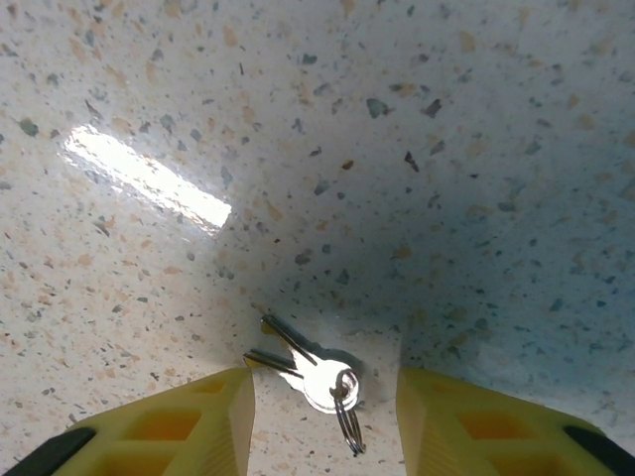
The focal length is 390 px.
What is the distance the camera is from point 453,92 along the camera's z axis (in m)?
0.068

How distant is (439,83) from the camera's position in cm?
6.8

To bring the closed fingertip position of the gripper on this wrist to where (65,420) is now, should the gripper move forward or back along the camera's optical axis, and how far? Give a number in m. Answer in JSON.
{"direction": "forward", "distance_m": 0.024}

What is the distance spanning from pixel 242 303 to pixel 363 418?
0.150 feet

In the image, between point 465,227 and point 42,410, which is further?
point 42,410

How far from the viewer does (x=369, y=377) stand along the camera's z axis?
9.7 cm

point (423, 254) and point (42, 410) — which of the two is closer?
point (423, 254)

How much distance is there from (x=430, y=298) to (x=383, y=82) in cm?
4.6

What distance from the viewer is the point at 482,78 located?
67mm

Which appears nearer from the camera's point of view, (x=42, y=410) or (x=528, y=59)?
(x=528, y=59)

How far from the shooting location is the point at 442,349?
0.091m

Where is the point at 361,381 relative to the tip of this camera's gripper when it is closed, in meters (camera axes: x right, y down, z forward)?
(0.009, 0.001, 0.005)

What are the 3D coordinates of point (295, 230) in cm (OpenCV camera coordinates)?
(-0.5, -0.2, 8.2)

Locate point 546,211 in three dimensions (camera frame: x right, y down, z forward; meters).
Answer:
(0.044, -0.006, 0.075)

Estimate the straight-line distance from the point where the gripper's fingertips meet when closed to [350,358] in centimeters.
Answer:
0.9

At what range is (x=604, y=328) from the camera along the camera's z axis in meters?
0.084

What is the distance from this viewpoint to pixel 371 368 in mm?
96

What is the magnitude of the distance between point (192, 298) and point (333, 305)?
3.4 cm

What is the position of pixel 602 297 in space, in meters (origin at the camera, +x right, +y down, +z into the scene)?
(0.060, 0.012, 0.081)

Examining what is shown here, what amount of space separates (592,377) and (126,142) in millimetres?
116

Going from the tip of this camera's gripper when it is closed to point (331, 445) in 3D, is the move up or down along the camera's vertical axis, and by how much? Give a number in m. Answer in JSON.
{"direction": "down", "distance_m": 0.023}

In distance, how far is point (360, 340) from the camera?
0.304 ft

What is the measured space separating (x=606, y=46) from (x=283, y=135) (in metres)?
0.056

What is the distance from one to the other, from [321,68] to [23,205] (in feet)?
0.241

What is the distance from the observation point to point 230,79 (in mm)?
71
